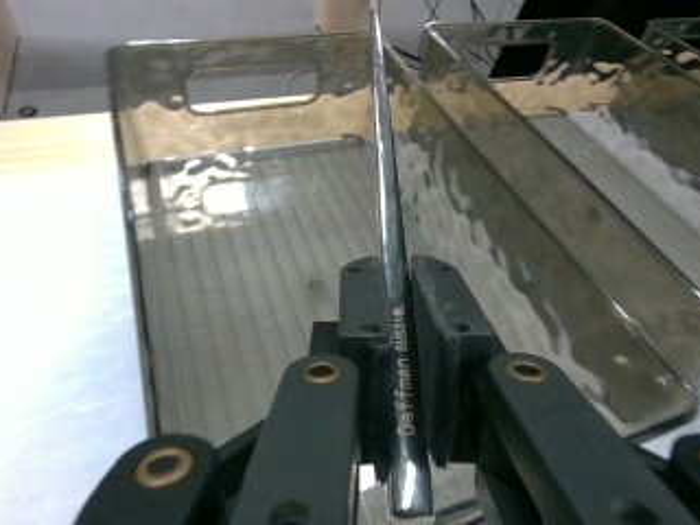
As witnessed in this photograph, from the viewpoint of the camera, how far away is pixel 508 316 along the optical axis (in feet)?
0.721

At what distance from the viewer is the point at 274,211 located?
0.926 ft

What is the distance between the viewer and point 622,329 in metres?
0.162

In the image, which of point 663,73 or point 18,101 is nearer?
point 663,73

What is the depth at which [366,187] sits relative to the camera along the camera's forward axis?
1.005 ft

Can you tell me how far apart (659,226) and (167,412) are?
0.319 m

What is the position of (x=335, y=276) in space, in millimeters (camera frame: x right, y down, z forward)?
(-7, 8, 254)

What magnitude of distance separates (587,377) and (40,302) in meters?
0.247

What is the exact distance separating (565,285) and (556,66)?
26.6cm

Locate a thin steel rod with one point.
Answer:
[390, 219]

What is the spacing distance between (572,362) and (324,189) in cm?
17.6

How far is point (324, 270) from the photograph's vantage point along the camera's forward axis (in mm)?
256

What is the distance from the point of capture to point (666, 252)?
299 millimetres

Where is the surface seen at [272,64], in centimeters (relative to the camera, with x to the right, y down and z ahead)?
(-4.6, -11.8, 28.4)

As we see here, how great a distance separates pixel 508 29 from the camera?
339 mm

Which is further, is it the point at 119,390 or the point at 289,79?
the point at 289,79

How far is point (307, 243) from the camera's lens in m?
0.267
